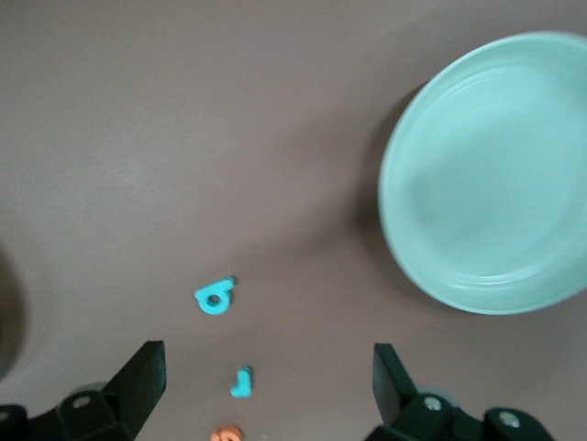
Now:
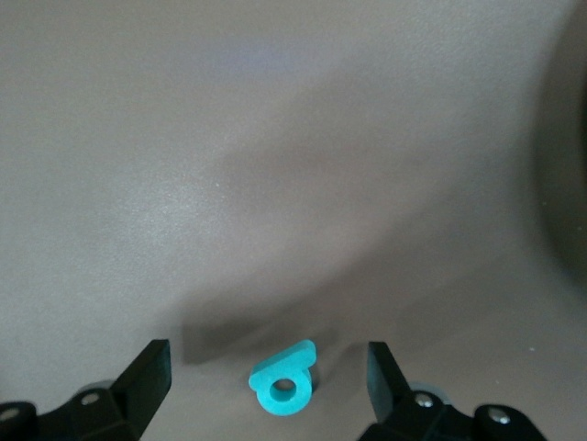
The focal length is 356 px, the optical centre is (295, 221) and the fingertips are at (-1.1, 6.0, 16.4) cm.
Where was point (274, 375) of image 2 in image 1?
[209, 292]
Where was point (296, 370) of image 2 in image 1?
[221, 291]
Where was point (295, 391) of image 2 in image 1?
[220, 302]
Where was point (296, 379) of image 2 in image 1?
[221, 295]
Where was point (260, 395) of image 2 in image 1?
[200, 302]
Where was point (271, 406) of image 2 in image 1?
[206, 308]
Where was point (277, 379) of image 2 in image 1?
[210, 295]
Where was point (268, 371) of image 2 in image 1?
[205, 290]
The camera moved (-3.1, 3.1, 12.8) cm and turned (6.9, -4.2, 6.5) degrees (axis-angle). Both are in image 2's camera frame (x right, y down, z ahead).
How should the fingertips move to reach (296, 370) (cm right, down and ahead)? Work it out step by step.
Match in image 1: (221, 291)
Lens distortion: small
Without the rotation = (221, 291) rotated by (-6.9, 4.2, -6.5) degrees = (257, 342)
Disparity in x = 257 - 296 = -39 px
Pixels from centre = 257 - 295 = -38 px
Depth = (focal length × move right - pixels from centre × move ahead) / disparity = (356 × (-3.1) - (-38) × 12.8) / (-39) = (-1103.6 - (-486.4)) / (-39) = -617.2 / (-39) = 15.8 cm
Right of the camera = (x - centre x) × depth / focal length = (296 - 295) × 15.8 / 356 = 0.0 cm
Down from the camera = (y - centre y) × depth / focal length = (370 - 221) × 15.8 / 356 = 6.6 cm
Offset = (right, down, depth) - fingertips = (0.0, 6.6, 15.8) - (-1.1, 6.0, 16.4) = (1.1, 0.6, -0.6) cm
If I closed now, would that point be between the fingertips? yes
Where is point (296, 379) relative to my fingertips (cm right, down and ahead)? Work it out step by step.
Match in image 1: (221, 295)
Lens distortion: small
Without the rotation = (221, 295) rotated by (-6.9, 4.2, -6.5) degrees = (257, 347)
Disparity in x = 257 - 296 = -39 px
Pixels from centre = 257 - 295 = -38 px
Depth = (focal length × move right - pixels from centre × move ahead) / disparity = (356 × (-3.1) - (-38) × 12.8) / (-39) = (-1103.6 - (-486.4)) / (-39) = -617.2 / (-39) = 15.8 cm
Right of the camera = (x - centre x) × depth / focal length = (296 - 295) × 15.8 / 356 = 0.0 cm
Down from the camera = (y - centre y) × depth / focal length = (379 - 221) × 15.8 / 356 = 7.0 cm
Offset = (right, down, depth) - fingertips = (0.0, 7.0, 15.8) - (-1.1, 6.0, 16.4) = (1.1, 1.0, -0.6) cm
If I closed now, would that point be between the fingertips? yes
